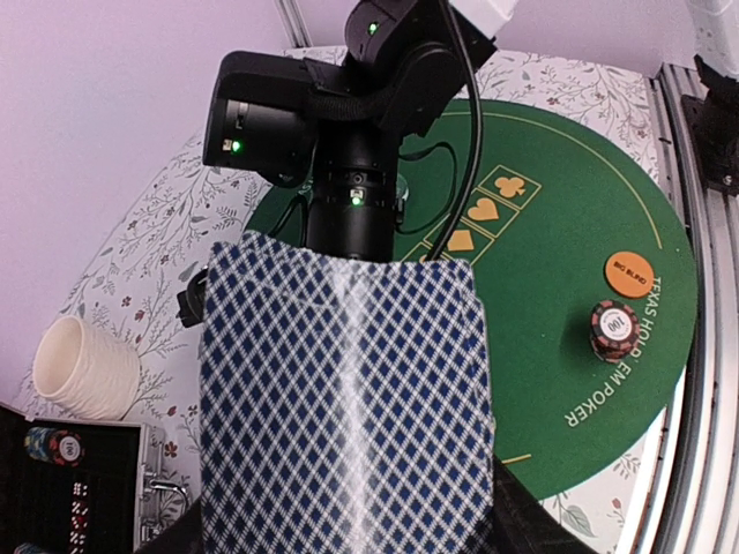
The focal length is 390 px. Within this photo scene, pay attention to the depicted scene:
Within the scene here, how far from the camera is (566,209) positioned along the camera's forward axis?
14.11 inches

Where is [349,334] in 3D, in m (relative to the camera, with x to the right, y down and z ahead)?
(-0.003, 0.013, 0.079)

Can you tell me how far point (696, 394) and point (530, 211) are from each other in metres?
0.236

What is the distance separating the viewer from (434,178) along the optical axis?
42.0cm

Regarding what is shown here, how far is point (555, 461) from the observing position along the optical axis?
242 millimetres

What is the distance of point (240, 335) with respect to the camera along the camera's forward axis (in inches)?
2.85

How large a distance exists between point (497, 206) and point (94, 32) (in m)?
0.583

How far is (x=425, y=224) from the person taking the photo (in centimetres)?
38.7

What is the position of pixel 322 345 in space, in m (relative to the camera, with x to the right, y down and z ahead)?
(-0.009, 0.015, 0.076)

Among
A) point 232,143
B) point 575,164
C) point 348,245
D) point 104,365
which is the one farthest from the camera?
point 575,164

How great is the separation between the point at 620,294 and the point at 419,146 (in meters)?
0.283

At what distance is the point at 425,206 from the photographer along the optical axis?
15.76 inches

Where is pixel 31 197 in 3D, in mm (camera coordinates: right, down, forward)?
(-449, -99, 390)

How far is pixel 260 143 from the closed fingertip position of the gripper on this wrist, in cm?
17.4

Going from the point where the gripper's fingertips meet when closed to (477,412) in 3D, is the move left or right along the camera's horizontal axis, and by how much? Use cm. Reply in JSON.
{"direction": "right", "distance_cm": 2.3}

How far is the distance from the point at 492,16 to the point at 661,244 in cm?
28.3

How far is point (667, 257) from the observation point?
30.1 cm

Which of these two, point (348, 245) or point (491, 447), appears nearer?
point (491, 447)

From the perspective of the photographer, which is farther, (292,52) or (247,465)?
(292,52)

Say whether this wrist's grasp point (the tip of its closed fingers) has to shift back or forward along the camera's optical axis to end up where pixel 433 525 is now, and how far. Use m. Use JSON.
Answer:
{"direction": "back", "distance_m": 0.030}

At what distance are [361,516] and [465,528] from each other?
0.070 ft

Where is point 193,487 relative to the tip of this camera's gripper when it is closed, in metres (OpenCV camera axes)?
(-0.153, 0.139, 0.196)

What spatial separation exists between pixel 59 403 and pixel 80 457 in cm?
7.6

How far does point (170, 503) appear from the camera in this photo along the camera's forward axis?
0.283 metres

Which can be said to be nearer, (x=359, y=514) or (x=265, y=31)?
(x=359, y=514)

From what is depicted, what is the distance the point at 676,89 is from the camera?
1.427 feet

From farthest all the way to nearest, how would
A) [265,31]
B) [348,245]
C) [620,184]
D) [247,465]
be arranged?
[265,31] > [620,184] > [348,245] > [247,465]
